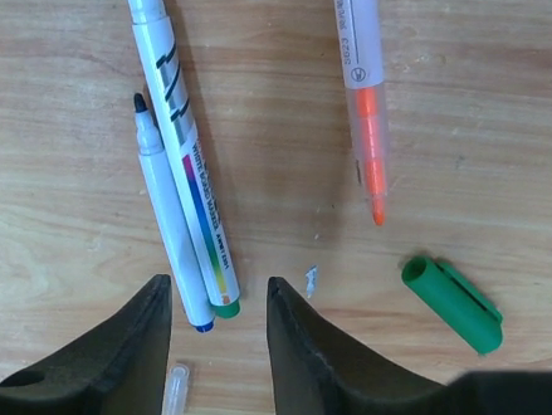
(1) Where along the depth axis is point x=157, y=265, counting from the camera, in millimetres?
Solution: 171 millimetres
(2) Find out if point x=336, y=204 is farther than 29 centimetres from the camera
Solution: No
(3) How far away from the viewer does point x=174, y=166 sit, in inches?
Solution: 5.5 inches
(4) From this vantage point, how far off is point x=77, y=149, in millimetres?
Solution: 148 millimetres
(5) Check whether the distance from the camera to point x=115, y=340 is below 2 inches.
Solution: No
